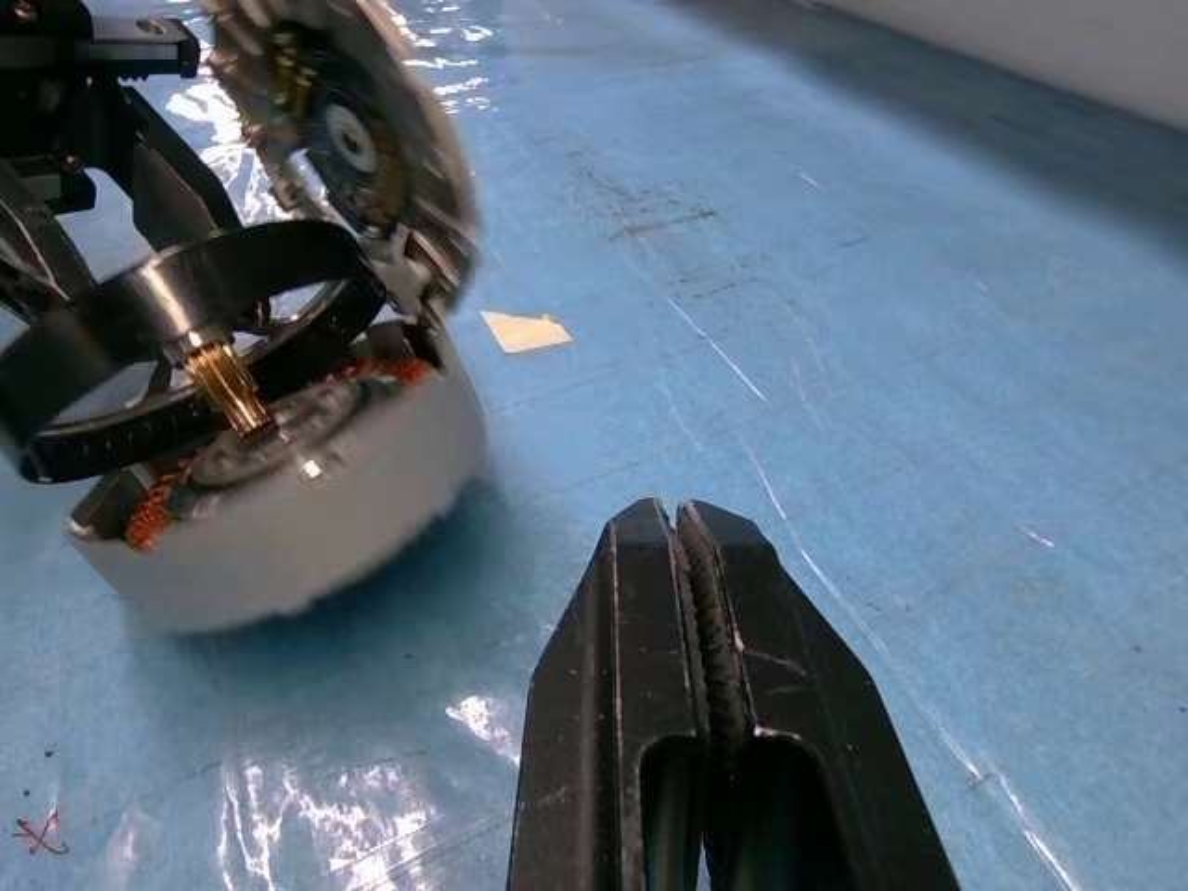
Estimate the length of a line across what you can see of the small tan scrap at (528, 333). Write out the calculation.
True size ≈ 2.8 cm
Edges: (492, 333), (568, 333)
Apparent size = 568 - 492 = 76 px
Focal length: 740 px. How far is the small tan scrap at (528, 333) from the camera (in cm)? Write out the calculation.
Depth = focal length · true size / apparent size = 740 · 2.8 / 76 = 27.3 cm
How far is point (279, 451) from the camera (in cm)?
14.4
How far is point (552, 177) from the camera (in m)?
0.361
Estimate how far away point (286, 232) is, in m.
0.133
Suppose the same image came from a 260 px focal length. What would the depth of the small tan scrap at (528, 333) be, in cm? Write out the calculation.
Depth = focal length · true size / apparent size = 260 · 2.8 / 76 = 9.6 cm
